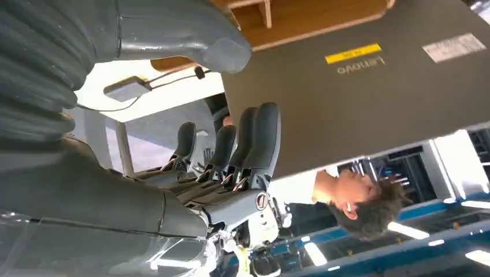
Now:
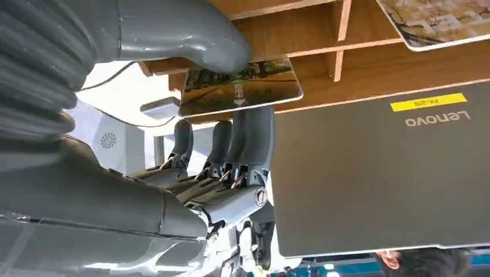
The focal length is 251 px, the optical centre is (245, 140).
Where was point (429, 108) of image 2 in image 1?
[354, 57]
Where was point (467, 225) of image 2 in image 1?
[383, 139]
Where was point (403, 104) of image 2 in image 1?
[334, 57]
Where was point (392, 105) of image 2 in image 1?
[326, 58]
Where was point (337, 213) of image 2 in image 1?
[289, 147]
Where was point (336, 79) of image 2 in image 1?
[268, 26]
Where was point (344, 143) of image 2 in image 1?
[291, 93]
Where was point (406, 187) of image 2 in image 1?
[340, 119]
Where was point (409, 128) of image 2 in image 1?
[341, 75]
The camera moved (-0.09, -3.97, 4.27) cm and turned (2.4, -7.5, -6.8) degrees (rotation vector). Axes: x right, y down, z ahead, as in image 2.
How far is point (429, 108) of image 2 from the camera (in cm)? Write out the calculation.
Same point in image 1: (354, 57)
Lens distortion: small
Without the rotation = (354, 57) rotated by (-2.4, 7.5, 6.8) degrees = (403, 79)
Disparity in y = 79 - 108 = -29 px
Pixels from centre = 79 - 140 = -61 px
Depth = (focal length × move down - pixels from centre × move ahead) / disparity = (251 × (-3.97) - (-61) × 4.27) / (-29) = (-996.47 - (-260.47)) / (-29) = -736 / (-29) = 25.4 cm
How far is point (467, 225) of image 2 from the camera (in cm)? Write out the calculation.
Same point in image 1: (383, 139)
Lens distortion: small
Without the rotation = (383, 139) rotated by (-2.4, 7.5, 6.8) degrees = (428, 170)
Disparity in y = 170 - 225 = -55 px
Pixels from centre = 170 - 140 = 30 px
Depth = (focal length × move down - pixels from centre × move ahead) / disparity = (251 × (-3.97) - 30 × 4.27) / (-55) = (-996.47 - 128.1) / (-55) = -1124.57 / (-55) = 20.4 cm
